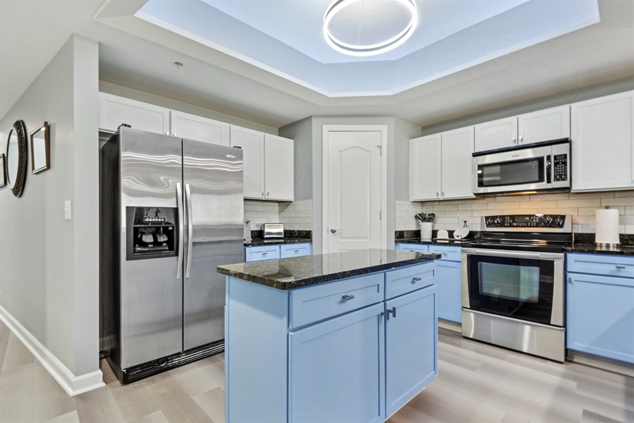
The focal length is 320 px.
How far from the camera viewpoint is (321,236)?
3.94m

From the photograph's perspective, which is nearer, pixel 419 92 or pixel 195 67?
pixel 195 67

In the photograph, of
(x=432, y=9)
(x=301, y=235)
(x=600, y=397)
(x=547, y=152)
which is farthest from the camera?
(x=301, y=235)

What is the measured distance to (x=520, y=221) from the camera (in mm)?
3400

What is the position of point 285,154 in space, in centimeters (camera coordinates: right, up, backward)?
(-40, 73, -414)

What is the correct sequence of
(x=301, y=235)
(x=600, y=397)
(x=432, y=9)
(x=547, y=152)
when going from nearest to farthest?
(x=600, y=397)
(x=432, y=9)
(x=547, y=152)
(x=301, y=235)

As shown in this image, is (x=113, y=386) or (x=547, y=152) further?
(x=547, y=152)

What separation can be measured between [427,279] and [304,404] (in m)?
1.14

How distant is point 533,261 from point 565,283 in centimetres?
27

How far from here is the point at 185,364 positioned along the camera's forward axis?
257 centimetres

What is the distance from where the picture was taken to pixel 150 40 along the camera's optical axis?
7.57ft

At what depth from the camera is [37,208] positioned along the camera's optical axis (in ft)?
9.43

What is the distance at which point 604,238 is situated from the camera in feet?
9.20

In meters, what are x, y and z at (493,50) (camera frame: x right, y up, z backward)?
(1.45, 1.32, -2.65)

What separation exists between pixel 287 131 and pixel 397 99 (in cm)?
156

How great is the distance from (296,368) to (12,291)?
13.0ft

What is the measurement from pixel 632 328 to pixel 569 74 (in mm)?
2097

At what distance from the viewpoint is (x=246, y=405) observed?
58.1 inches

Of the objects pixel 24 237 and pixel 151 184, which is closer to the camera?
pixel 151 184

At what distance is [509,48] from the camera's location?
2.54m

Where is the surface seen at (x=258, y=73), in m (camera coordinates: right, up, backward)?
(-0.53, 1.24, -2.88)

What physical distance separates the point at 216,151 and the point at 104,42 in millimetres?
1076

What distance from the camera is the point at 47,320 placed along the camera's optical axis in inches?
104
